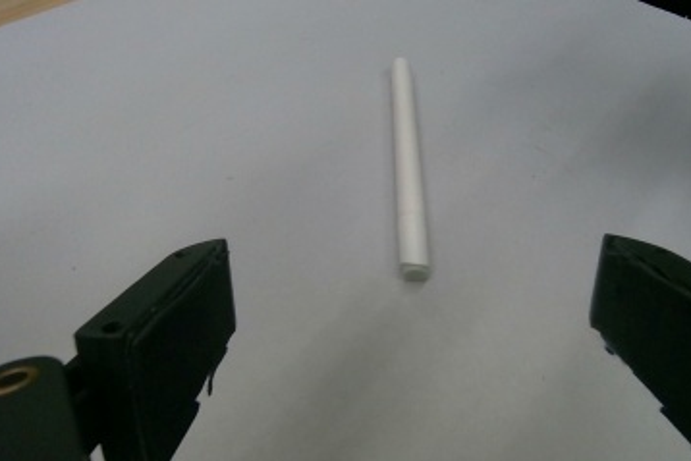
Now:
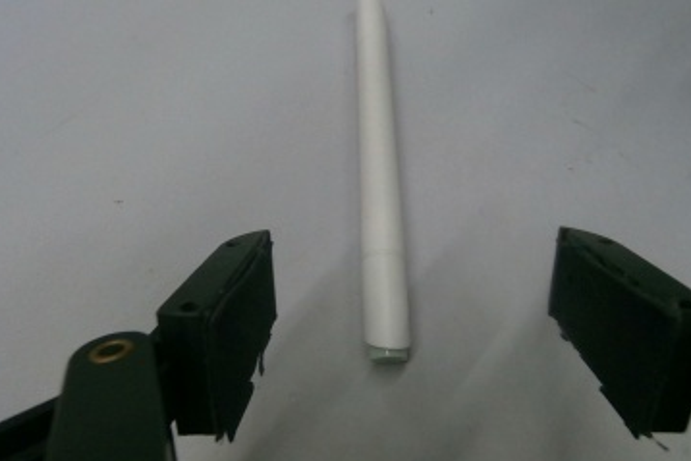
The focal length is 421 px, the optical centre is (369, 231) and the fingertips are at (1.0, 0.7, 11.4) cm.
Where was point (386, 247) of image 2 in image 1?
[414, 208]
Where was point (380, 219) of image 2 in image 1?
[409, 193]
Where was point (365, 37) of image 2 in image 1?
[399, 85]
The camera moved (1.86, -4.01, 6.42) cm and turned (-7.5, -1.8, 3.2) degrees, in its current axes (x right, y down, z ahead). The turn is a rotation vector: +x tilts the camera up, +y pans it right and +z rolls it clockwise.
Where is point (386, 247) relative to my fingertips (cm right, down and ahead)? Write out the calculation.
Same point in image 1: (414, 208)
Lens distortion: small
Corrected for the turn = (414, 208) rotated by (7.5, 1.8, -3.2) degrees = (425, 149)
Disparity in y = 149 - 247 = -98 px
Pixels from centre = 149 - 231 = -82 px
Depth = (focal length * move down - pixels from centre * move ahead) / disparity = (421 * (-4.01) - (-82) * 6.42) / (-98) = (-1688.21 - (-526.44)) / (-98) = -1161.77 / (-98) = 11.9 cm
Right of the camera = (x - centre x) * depth / focal length = (386 - 369) * 11.9 / 421 = 0.5 cm
Down from the camera = (y - centre y) * depth / focal length = (247 - 231) * 11.9 / 421 = 0.5 cm
Offset = (right, down, depth) - fingertips = (0.5, 0.5, 11.9) - (1.0, 0.7, 11.4) = (-0.5, -0.2, 0.5) cm
Would the fingertips close on that exact spot? maybe
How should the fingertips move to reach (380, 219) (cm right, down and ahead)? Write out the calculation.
Same point in image 1: (409, 193)
Lens distortion: small
Corrected for the turn = (409, 193) rotated by (7.5, 1.8, -3.2) degrees = (420, 134)
Disparity in y = 134 - 219 = -85 px
Pixels from centre = 134 - 231 = -97 px
Depth = (focal length * move down - pixels from centre * move ahead) / disparity = (421 * (-4.01) - (-97) * 6.42) / (-85) = (-1688.21 - (-622.74)) / (-85) = -1065.47 / (-85) = 12.5 cm
Right of the camera = (x - centre x) * depth / focal length = (380 - 369) * 12.5 / 421 = 0.3 cm
Down from the camera = (y - centre y) * depth / focal length = (219 - 231) * 12.5 / 421 = -0.4 cm
Offset = (right, down, depth) - fingertips = (0.3, -0.4, 12.5) - (1.0, 0.7, 11.4) = (-0.7, -1.1, 1.1) cm
Would the fingertips close on that exact spot? no
